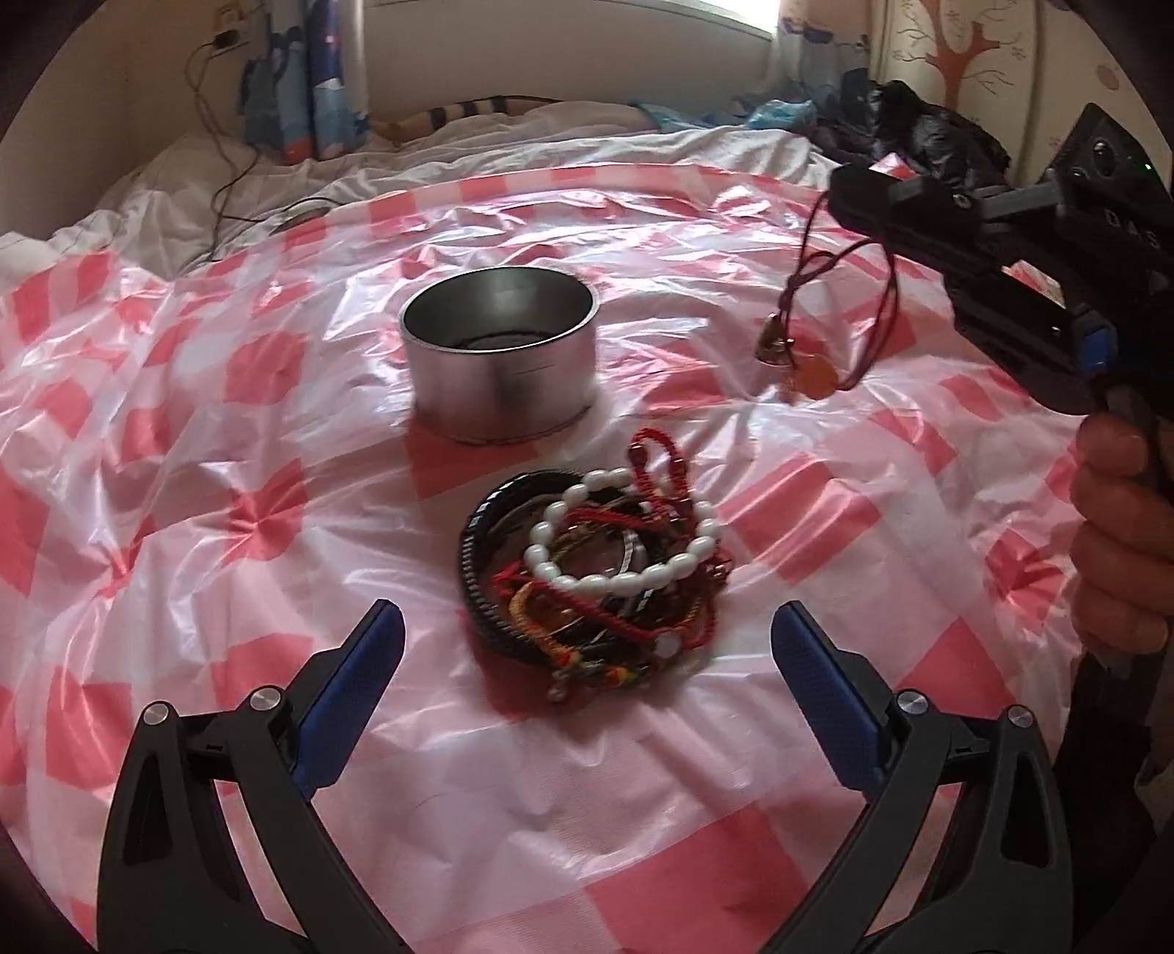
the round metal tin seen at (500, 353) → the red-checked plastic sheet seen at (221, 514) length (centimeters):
16.7
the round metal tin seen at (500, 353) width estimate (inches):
3.4
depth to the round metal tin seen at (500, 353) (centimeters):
17.1
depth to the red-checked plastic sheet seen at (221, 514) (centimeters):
17.6
